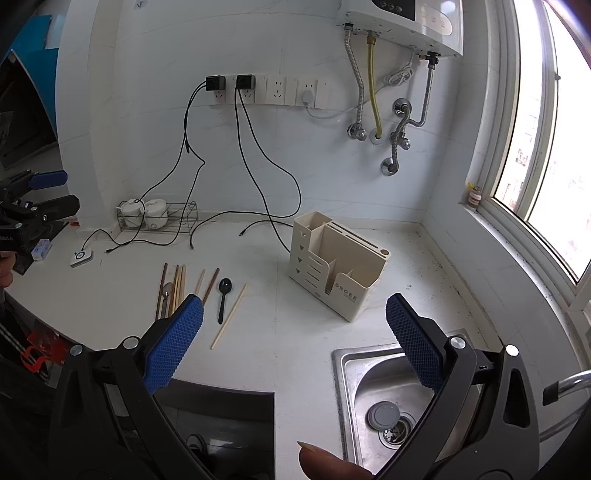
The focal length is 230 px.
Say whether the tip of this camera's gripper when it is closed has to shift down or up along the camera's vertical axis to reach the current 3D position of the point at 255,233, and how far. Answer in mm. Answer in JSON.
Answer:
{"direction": "up", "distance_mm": 34}

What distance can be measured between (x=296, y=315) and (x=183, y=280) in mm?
302

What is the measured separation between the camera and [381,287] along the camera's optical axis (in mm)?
573

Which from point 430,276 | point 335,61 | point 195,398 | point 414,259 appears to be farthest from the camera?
point 414,259

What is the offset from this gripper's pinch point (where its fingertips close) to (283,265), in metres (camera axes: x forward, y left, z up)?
(0.495, 0.029, -0.053)

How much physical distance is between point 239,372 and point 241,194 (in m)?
0.556

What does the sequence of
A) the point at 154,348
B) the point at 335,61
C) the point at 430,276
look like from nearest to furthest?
the point at 154,348 → the point at 335,61 → the point at 430,276

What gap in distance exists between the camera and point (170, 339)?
2.93 inches

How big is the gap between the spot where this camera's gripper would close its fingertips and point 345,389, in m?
0.343

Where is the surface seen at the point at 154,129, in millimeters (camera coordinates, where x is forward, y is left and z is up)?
(589, 458, 342)

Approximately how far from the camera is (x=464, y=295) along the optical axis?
53.4cm

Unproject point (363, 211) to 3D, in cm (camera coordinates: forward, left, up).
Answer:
(79.5, -25.1, 7.9)

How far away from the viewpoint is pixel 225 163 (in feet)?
2.227

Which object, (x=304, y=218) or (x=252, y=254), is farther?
(x=252, y=254)

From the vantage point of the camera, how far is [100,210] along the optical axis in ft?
1.892

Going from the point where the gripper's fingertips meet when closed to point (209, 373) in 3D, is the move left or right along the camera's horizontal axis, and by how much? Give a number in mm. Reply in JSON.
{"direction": "left", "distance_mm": 159}

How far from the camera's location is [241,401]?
13.22 inches

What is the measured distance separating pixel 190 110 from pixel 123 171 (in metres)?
0.366

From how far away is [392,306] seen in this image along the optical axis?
0.104 m

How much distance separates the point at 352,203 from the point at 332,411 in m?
0.646

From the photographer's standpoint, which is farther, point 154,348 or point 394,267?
point 394,267

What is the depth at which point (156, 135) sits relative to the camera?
0.602 meters

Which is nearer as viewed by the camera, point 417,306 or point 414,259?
point 417,306

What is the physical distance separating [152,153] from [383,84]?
2.549 feet

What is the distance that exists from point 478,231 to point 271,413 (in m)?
0.723

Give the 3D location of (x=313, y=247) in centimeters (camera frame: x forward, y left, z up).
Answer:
(49.8, -4.2, -3.2)

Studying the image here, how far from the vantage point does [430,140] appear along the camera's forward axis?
2.083 feet
